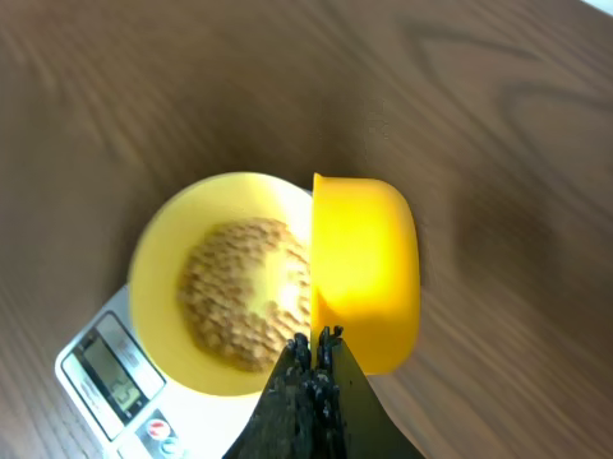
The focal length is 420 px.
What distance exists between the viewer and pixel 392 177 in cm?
31.0

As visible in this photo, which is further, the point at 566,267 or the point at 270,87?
the point at 270,87

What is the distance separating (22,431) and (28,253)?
135 mm

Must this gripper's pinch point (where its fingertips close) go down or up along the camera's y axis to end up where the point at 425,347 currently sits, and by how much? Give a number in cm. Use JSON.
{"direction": "down", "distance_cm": 4.3}

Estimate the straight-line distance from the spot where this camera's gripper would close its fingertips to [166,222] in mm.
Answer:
166

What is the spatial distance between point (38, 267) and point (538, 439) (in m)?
0.378

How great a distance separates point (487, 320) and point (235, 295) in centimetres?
16.4

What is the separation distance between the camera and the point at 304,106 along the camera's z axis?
0.337m

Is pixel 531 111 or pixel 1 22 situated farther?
pixel 1 22

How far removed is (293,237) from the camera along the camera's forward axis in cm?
26.0

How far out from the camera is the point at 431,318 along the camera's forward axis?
10.95 inches

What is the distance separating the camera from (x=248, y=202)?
255 mm

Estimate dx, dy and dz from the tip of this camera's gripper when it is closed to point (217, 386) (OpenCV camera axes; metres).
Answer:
(-0.044, 0.046, 0.115)

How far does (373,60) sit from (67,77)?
0.283 m

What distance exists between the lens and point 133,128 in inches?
13.99

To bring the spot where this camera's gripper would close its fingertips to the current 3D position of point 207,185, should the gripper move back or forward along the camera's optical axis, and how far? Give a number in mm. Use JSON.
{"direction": "forward", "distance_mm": 139}

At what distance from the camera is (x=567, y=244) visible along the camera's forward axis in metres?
0.279

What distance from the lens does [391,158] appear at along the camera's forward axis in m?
0.314

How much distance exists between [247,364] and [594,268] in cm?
23.2

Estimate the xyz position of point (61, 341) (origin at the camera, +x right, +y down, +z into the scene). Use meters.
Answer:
(-0.186, 0.085, 0.311)

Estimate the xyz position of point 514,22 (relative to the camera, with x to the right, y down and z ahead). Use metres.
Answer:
(0.168, -0.168, 0.332)

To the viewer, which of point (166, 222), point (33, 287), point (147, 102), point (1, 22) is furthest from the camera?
point (1, 22)

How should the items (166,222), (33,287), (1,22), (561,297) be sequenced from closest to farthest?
(166,222)
(561,297)
(33,287)
(1,22)

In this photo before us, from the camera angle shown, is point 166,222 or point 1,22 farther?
point 1,22

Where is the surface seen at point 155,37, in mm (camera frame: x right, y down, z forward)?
(-141, -179, 381)

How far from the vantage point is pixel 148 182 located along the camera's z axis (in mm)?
338

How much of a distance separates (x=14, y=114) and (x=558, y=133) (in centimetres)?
46.4
